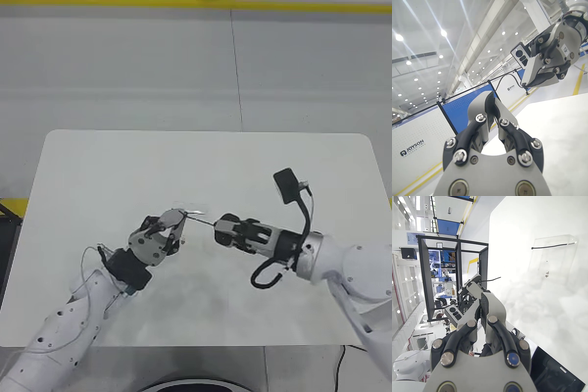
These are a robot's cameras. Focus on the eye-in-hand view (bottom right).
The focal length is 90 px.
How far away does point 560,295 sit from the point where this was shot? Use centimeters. 25.0
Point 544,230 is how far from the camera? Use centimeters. 26.7
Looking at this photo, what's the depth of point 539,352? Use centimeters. 53.3
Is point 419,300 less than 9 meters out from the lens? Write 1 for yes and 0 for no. 1
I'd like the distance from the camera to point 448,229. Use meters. 3.023
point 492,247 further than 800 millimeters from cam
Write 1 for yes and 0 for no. 0
